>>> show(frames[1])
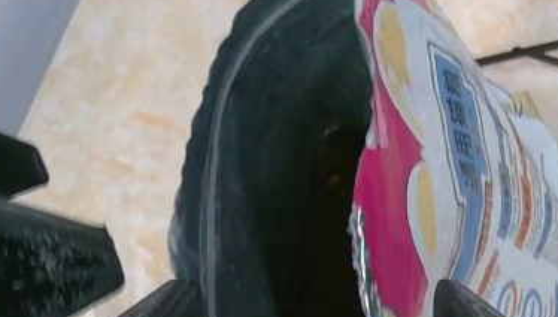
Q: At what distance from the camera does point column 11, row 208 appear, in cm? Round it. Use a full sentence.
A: Seen from the camera, point column 11, row 208 lies at a depth of 12 centimetres.
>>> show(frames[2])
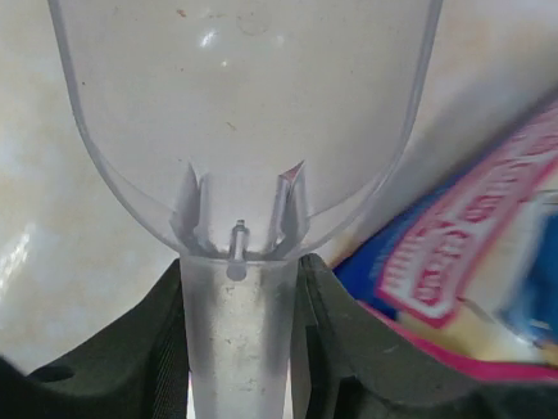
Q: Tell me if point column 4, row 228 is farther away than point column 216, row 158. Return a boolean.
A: true
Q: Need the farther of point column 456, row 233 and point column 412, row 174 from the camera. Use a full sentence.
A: Comparing point column 456, row 233 with point column 412, row 174, the object at greater depth is point column 412, row 174.
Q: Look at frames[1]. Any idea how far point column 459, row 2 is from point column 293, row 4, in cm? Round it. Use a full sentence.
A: As the crow flies, point column 459, row 2 to point column 293, row 4 is 36 centimetres.
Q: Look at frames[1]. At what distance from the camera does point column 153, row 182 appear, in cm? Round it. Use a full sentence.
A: The estimated depth of point column 153, row 182 from the camera is 60 centimetres.
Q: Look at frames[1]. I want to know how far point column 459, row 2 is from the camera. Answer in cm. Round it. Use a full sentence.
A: Relative to the camera, point column 459, row 2 sits at a depth of 54 centimetres.
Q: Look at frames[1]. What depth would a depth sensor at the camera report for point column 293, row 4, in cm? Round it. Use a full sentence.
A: From the lens, point column 293, row 4 is about 23 centimetres away.
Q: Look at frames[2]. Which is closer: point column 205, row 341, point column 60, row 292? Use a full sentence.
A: From the camera's viewpoint, the closer of point column 205, row 341 and point column 60, row 292 is point column 205, row 341.
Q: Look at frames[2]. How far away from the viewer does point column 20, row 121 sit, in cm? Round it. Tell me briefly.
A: Point column 20, row 121 is at a depth of 28 centimetres.
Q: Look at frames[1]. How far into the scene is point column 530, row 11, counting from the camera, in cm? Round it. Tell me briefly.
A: Point column 530, row 11 sits 52 centimetres from the camera.
